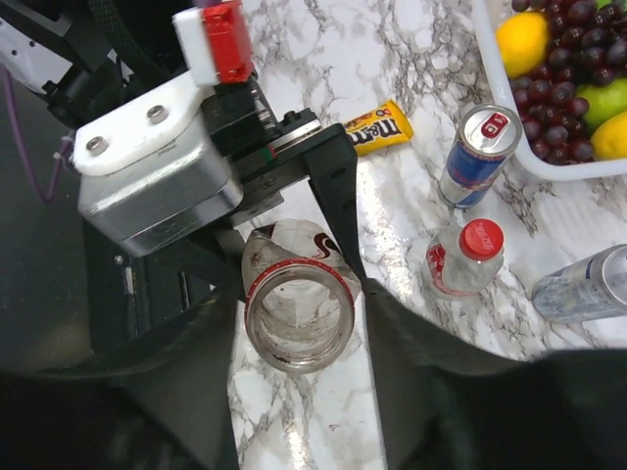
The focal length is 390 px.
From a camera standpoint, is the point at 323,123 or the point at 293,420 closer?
the point at 293,420

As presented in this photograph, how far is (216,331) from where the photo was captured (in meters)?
0.116

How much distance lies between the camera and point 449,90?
493 mm

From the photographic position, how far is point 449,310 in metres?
0.419

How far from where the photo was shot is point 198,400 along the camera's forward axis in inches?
3.90

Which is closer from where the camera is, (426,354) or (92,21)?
(426,354)

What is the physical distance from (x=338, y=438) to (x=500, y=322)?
21.0 centimetres

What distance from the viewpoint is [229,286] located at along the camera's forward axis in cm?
13.5

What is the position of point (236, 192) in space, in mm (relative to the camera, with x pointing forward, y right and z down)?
(124, -26, -14)

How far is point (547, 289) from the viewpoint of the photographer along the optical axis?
36.9 centimetres

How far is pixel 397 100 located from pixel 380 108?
0.108 feet

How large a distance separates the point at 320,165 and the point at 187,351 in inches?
3.84

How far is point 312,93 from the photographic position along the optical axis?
0.525 m

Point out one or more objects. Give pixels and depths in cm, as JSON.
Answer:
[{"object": "blue can", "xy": [477, 147], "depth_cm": 32.7}, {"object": "capped bottle", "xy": [465, 257], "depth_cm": 30.1}]

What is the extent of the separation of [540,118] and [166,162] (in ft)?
1.321

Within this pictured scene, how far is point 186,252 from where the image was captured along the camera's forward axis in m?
0.170

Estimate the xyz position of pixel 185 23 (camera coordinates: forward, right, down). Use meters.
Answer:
(0.104, -0.036, -0.059)

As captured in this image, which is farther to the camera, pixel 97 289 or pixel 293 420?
pixel 97 289
